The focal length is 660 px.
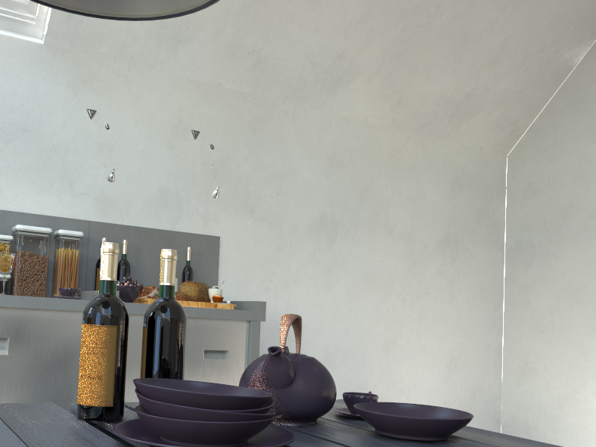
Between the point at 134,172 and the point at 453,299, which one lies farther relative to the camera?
the point at 453,299

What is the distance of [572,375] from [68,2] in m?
4.29

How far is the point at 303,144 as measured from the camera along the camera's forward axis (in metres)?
4.23

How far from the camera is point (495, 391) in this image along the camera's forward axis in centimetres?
495

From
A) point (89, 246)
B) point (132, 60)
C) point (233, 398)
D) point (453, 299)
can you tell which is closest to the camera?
point (233, 398)

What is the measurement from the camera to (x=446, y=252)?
482cm

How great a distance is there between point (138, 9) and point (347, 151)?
3.29 meters

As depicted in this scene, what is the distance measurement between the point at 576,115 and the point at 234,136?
96.5 inches

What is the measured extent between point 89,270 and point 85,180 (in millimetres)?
475

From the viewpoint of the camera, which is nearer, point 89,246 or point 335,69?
point 89,246

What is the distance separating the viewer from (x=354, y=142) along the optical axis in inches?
175

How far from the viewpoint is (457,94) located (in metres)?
4.66

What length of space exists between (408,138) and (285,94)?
104 centimetres

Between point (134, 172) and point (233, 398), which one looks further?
point (134, 172)

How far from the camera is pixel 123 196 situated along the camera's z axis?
11.6 ft

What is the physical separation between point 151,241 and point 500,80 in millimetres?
2663

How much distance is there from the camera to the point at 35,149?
331cm

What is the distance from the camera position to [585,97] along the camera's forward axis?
15.7 ft

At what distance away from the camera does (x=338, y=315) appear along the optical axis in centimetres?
424

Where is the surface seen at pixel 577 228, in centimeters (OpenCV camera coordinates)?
(189, 4, 468)

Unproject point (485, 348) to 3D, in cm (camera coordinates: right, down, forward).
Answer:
(136, 92, 494)

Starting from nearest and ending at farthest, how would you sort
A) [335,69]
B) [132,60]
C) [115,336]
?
[115,336]
[132,60]
[335,69]

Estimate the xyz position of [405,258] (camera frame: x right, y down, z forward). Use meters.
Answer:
(0.73, 0.24, 4.60)
